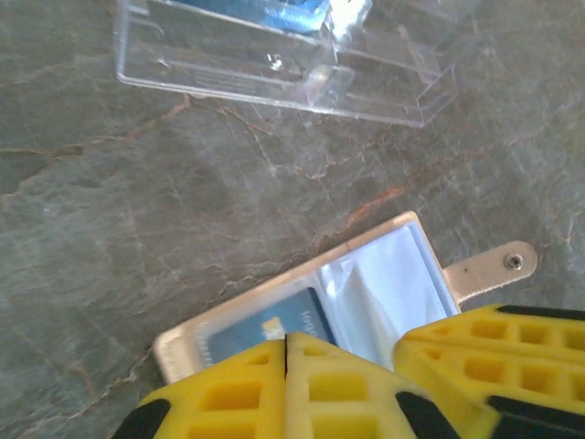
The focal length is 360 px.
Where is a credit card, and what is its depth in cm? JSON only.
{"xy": [299, 313], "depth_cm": 15.9}
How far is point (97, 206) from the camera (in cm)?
13.6
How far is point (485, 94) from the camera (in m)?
0.315
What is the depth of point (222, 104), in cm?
17.7
